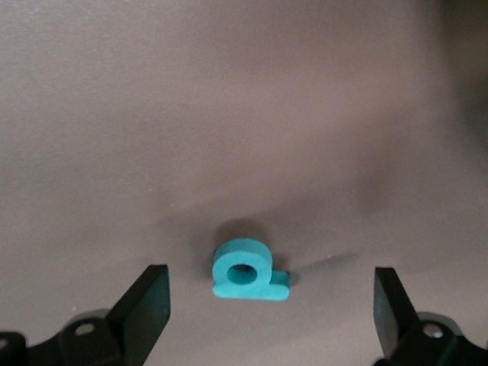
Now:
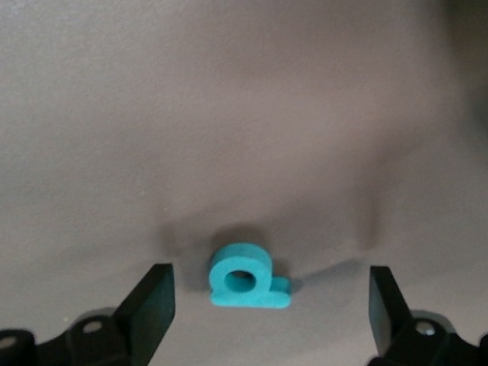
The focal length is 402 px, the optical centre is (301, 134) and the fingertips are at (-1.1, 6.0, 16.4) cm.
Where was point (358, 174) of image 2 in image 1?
[355, 171]
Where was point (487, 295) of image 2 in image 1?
[476, 289]
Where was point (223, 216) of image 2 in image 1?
[226, 211]
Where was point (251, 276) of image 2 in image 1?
[252, 269]
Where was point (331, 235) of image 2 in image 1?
[329, 230]
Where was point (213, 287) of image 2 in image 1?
[216, 280]
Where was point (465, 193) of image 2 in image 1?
[456, 192]
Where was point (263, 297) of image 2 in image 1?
[263, 289]
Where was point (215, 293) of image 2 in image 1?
[217, 285]
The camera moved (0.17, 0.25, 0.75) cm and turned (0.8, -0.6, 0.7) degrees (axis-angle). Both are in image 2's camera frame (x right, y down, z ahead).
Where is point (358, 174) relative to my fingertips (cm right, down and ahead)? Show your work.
Same point in image 1: (355, 171)
Lens distortion: small
Without the rotation = (355, 171) rotated by (-0.8, 0.6, -0.7) degrees = (360, 176)
Disparity in x = 360 - 358 = 2 px, too small to triangulate
Depth: about 14.5 cm
Right of the camera = (x - centre x) * depth / focal length = (358 - 301) * 14.5 / 402 = 2.1 cm
Down from the camera = (y - centre y) * depth / focal length = (174 - 134) * 14.5 / 402 = 1.4 cm
Offset = (right, down, depth) - fingertips = (2.1, 1.4, 14.5) - (-1.1, 6.0, 16.4) = (3.2, -4.6, -1.9) cm
If I closed now, would that point be between the fingertips? no
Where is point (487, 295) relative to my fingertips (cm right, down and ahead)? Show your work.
Same point in image 1: (476, 289)
Lens distortion: small
Without the rotation = (476, 289) rotated by (-0.8, 0.6, -0.7) degrees = (484, 294)
Disparity in x = 484 - 487 = -3 px, too small to triangulate
Depth: about 16.7 cm
Right of the camera = (x - centre x) * depth / focal length = (487 - 301) * 16.7 / 402 = 7.7 cm
Down from the camera = (y - centre y) * depth / focal length = (295 - 134) * 16.7 / 402 = 6.7 cm
Offset = (right, down, depth) - fingertips = (7.7, 6.7, 16.7) - (-1.1, 6.0, 16.4) = (8.8, 0.7, 0.3) cm
If I closed now, would that point be between the fingertips? no
